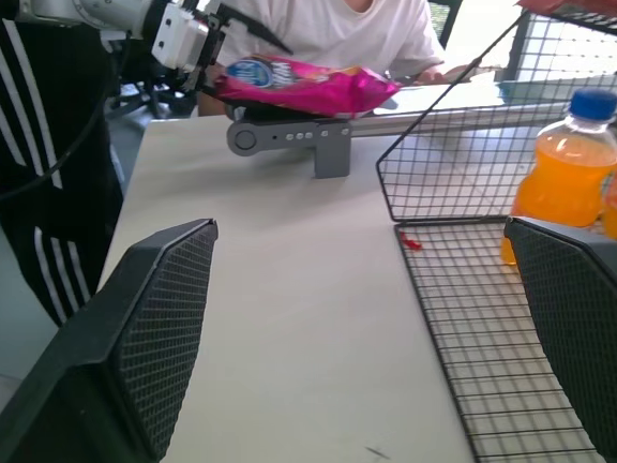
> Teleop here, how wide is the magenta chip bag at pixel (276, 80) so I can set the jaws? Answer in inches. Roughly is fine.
Roughly 2 in.
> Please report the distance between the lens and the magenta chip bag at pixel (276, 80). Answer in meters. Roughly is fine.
Somewhere near 0.44 m.
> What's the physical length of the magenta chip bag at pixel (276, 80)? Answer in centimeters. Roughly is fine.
I'd put the magenta chip bag at pixel (276, 80) at 18 cm.
